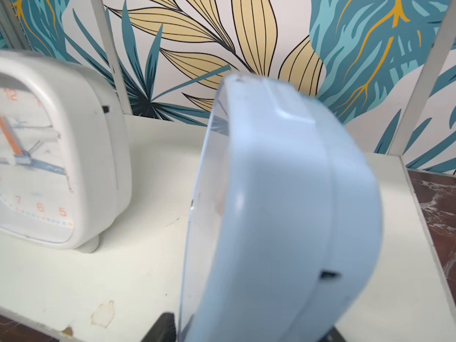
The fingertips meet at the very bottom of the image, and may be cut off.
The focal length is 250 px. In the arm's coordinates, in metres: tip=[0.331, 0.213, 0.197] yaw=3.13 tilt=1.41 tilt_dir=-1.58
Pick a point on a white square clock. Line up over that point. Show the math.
White square clock: pixel (20, 157)
Spot straight below the gripper: (242, 324)
Error right in the picture ≈ -0.116 m
Error up in the picture ≈ 0.064 m
Picture right, in the arm's axes = (cos(yaw), sin(yaw)) = (cos(3.13), sin(3.13)) = (-1.000, 0.012)
Picture up, in the arm's axes = (-sin(yaw), cos(yaw)) = (-0.012, -1.000)
Move = error right · picture right + error up · picture up = -0.116 · (-1.000, 0.012) + 0.064 · (-0.012, -1.000) = (0.115, -0.065) m
New position = tip + move = (0.331, 0.213) + (0.115, -0.065) = (0.446, 0.148) m
Distance to move = √(0.115² + (-0.065)²) = 0.132 m
Lined up before the move (within 0.02 m)? 0.132 ≥ 0.02, so no
